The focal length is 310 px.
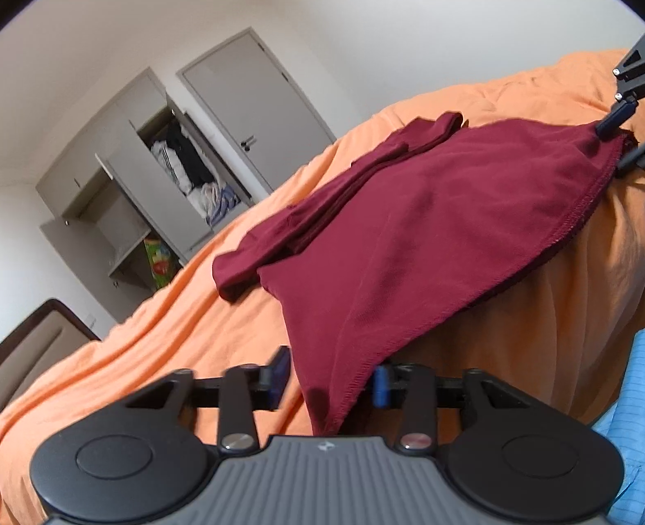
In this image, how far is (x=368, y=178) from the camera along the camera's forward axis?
14.72 inches

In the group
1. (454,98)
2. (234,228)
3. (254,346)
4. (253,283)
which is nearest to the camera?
(254,346)

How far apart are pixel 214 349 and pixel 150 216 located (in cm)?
280.5

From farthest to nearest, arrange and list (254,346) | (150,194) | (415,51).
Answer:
(150,194)
(415,51)
(254,346)

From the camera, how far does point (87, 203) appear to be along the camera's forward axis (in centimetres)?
268.9

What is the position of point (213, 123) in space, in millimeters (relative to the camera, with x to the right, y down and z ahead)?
(-1075, -1376, 2637)

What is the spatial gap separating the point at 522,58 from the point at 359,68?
1.597 metres

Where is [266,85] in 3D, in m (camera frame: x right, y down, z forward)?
(-0.569, -1.787, 2.669)

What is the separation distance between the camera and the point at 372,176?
0.371m

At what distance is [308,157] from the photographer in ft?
9.922

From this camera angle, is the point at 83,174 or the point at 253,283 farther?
the point at 83,174

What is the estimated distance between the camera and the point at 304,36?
2479 mm

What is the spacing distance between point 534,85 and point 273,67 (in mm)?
2938

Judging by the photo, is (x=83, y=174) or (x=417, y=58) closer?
(x=417, y=58)

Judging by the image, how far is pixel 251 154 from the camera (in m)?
2.847

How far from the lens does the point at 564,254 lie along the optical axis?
0.143m

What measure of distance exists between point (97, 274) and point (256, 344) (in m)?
3.232

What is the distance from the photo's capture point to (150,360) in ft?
1.277

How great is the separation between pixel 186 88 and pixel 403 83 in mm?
2033

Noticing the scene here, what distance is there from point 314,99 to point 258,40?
911 millimetres

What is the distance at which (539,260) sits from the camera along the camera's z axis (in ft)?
0.436

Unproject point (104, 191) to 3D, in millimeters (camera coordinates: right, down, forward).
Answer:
(-2583, -874, 2859)

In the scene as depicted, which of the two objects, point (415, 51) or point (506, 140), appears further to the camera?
point (415, 51)
